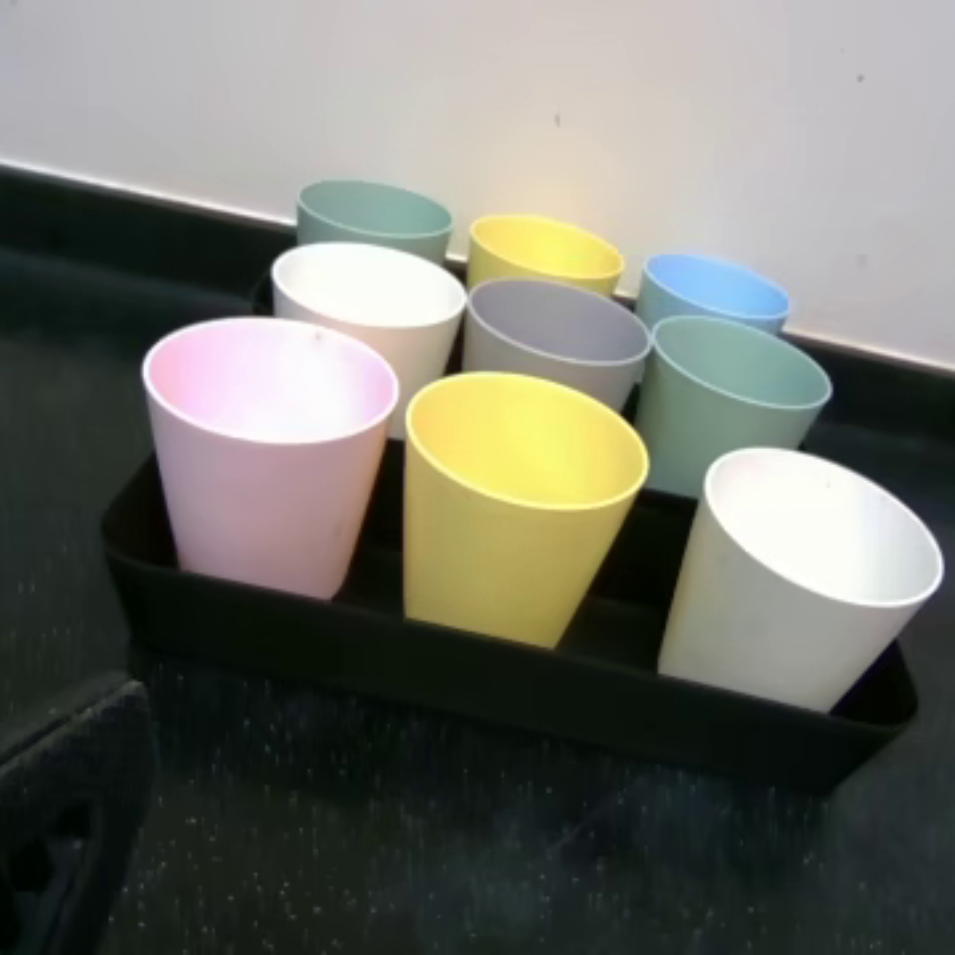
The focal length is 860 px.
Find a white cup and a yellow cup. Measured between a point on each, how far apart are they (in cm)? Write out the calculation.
White cup: at (802, 547), depth ≈ 29.2 cm
Yellow cup: at (523, 454), depth ≈ 30.3 cm
Difference in the image plane ≈ 10.0 cm
Depth difference = 30.3 − 29.2 = 1.1 cm
Distance = √(difference in the image plane² + depth difference²) = √(10.0² + 1.1²) = 10.1 cm
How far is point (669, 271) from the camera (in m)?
0.43
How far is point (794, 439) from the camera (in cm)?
34.7
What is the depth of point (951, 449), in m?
0.52
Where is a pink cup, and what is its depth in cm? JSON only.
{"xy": [271, 393], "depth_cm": 29.5}
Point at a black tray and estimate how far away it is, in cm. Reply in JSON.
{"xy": [590, 693], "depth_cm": 27.1}
